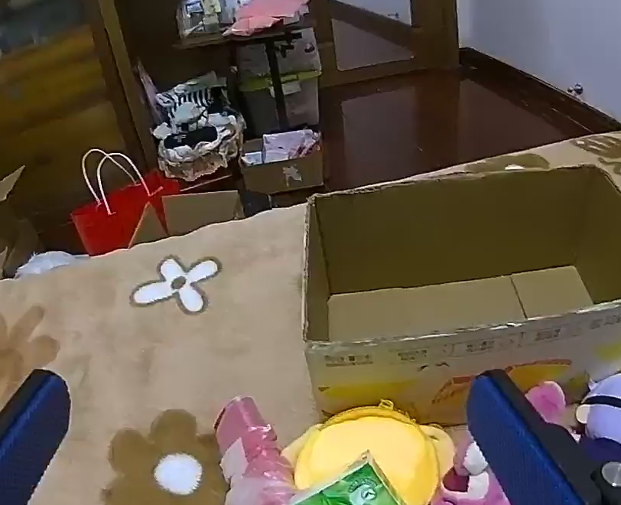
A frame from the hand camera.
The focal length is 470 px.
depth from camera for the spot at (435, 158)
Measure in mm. Around 1541 millimeters
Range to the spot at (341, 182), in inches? Around 58.3 inches
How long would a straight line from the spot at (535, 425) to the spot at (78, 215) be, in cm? Around 98.3 centimeters
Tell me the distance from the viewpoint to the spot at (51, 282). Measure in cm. Around 48.9 centimeters
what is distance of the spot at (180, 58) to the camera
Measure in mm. Around 1437 millimeters
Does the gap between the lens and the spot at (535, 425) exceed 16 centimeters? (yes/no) No
